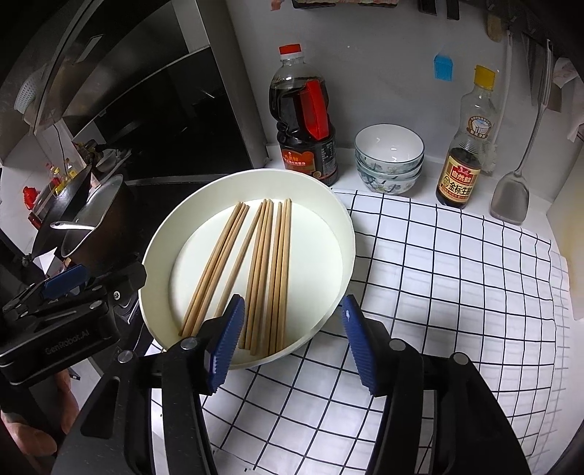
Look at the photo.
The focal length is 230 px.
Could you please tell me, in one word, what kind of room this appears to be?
Kitchen

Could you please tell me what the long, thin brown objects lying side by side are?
They look like wooden chopsticks.

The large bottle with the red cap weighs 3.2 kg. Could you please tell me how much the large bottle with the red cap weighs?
It weighs 3.2 kg.

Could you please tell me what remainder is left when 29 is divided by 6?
The remainder is 5 when 29 is divided by 6.

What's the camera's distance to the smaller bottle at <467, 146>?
Roughly 23.9 centimeters from the viewpoint.

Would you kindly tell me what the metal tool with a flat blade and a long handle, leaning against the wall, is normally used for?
It is a spatula, normally used for turning and stirring food while cooking.

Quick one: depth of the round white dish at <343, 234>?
Estimated at 27.2 centimeters.

